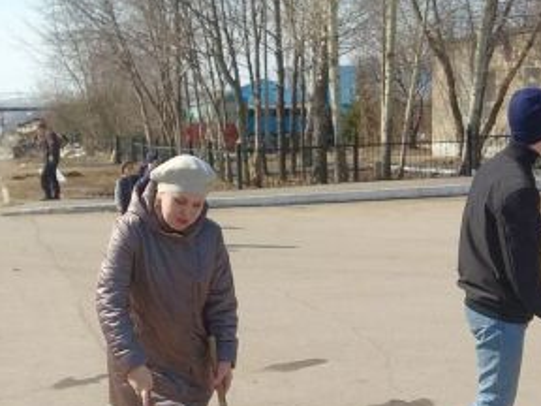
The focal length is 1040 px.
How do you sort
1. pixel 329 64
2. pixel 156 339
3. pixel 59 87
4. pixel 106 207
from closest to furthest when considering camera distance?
pixel 156 339
pixel 106 207
pixel 329 64
pixel 59 87

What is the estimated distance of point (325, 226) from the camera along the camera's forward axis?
17446 millimetres

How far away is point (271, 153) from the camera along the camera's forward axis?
30589 millimetres

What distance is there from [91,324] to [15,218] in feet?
35.9

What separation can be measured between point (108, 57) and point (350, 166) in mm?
10185

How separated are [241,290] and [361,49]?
20082 mm

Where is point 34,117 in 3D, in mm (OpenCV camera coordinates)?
(-14551, -5219, 64709)

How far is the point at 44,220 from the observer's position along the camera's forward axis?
19251 millimetres

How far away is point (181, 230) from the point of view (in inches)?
152

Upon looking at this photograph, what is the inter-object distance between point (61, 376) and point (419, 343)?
111 inches

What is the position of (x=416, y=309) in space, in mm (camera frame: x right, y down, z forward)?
(1359, 993, 9689)

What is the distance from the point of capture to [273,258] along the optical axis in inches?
531

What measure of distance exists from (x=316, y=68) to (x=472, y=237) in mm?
22793

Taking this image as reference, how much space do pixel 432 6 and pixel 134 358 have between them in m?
26.0

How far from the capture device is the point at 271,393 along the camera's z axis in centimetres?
680

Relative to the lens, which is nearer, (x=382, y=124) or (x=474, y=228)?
(x=474, y=228)

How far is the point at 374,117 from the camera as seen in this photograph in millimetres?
38530

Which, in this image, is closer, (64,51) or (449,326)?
(449,326)

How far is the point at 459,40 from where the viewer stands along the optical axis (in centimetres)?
3018

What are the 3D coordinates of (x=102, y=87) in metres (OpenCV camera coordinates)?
(-7.46, -5.07, 46.68)

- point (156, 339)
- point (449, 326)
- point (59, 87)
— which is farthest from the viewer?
point (59, 87)

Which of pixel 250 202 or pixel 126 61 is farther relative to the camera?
pixel 126 61

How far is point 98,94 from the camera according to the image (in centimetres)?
4806
